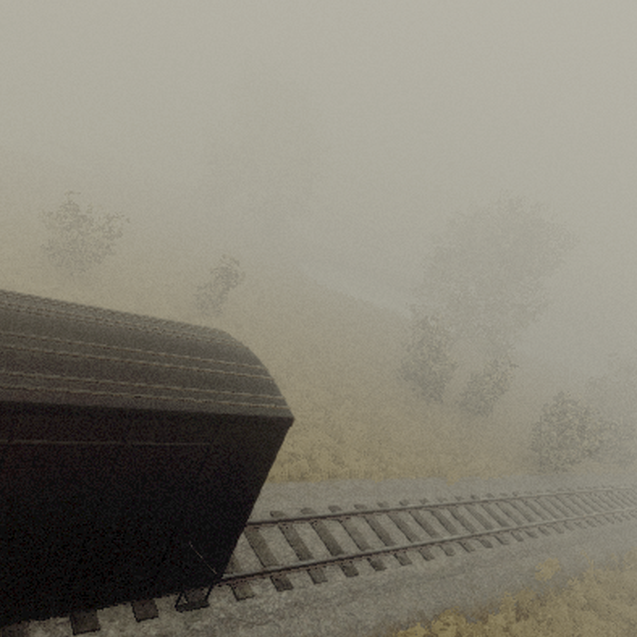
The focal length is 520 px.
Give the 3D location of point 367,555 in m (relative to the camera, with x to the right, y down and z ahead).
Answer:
(1.40, 6.44, 13.86)

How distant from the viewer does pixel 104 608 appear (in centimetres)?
985

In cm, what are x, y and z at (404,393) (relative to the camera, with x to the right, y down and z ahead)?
(514, 440, 2954)

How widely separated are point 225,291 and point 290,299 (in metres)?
11.7

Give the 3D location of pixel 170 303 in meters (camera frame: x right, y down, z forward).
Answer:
(-7.59, -0.76, 28.22)

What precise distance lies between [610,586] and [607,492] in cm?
977

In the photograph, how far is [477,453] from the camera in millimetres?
25423

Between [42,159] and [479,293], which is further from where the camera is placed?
[42,159]

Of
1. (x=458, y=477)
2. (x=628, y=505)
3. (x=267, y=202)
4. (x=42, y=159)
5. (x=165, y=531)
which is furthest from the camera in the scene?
(x=267, y=202)

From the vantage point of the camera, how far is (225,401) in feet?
27.3

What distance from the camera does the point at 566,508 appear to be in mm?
22408

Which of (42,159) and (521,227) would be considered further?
(42,159)

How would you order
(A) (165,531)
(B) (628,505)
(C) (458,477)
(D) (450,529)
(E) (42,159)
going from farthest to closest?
(E) (42,159)
(B) (628,505)
(C) (458,477)
(D) (450,529)
(A) (165,531)

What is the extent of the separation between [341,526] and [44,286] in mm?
16720

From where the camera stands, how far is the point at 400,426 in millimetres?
24451

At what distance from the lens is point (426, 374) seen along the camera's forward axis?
29719 millimetres

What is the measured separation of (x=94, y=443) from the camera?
7.23m

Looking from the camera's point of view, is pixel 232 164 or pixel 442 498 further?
pixel 232 164
